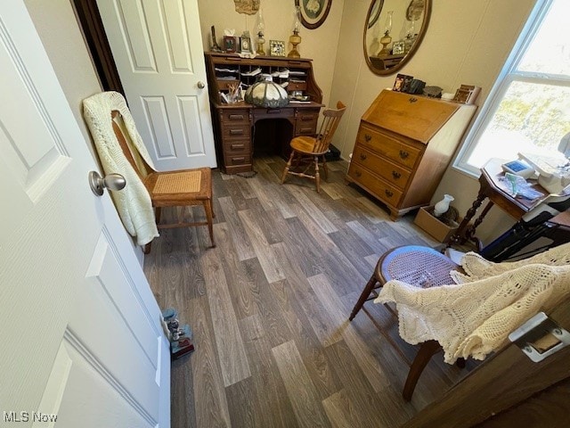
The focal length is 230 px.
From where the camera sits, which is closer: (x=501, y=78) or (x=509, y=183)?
(x=509, y=183)

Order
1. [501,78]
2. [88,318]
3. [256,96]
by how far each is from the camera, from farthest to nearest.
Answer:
[256,96] > [501,78] > [88,318]

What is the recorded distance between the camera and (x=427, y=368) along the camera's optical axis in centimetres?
117

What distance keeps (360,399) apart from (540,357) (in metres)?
0.95

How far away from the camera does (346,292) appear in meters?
1.52

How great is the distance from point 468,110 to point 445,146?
30 cm

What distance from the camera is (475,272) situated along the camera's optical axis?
931mm

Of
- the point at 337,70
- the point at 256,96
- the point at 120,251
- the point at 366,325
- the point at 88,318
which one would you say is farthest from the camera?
the point at 337,70

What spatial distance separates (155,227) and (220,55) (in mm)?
1974

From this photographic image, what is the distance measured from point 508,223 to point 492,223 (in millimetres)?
101

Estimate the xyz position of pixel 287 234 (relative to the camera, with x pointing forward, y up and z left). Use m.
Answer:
(1.97, -0.17, -0.02)

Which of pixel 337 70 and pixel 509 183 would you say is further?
pixel 337 70

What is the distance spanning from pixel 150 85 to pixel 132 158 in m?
1.07

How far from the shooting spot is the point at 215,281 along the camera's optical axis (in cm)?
152

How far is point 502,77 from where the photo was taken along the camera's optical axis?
1.68 metres

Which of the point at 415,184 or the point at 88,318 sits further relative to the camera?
the point at 415,184

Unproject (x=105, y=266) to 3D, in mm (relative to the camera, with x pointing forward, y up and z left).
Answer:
(570, -131, 451)

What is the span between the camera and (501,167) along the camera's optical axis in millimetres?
1528

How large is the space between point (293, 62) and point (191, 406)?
3216 millimetres

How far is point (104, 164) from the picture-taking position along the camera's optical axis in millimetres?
1202

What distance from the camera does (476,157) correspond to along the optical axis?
77.7 inches

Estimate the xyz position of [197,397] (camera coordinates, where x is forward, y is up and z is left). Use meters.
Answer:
(1.01, -0.82, 0.39)

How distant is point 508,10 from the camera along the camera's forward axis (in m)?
1.54
